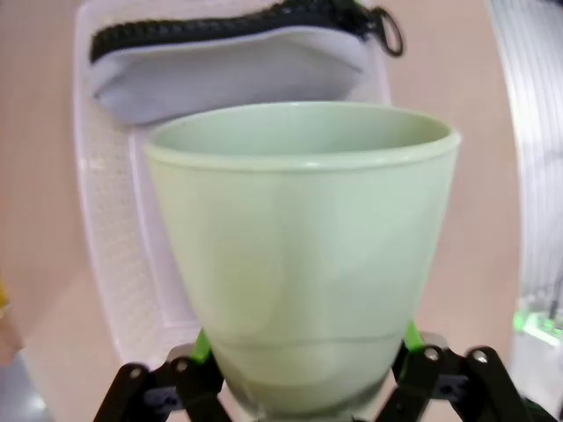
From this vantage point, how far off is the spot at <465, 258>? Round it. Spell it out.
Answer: Twelve inches
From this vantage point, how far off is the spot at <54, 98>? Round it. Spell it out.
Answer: Ten inches
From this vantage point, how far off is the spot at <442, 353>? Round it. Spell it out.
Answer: Four inches
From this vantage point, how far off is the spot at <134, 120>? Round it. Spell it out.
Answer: Nine inches
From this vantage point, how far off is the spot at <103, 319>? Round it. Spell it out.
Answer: Eleven inches
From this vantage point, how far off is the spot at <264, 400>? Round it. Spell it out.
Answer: Four inches
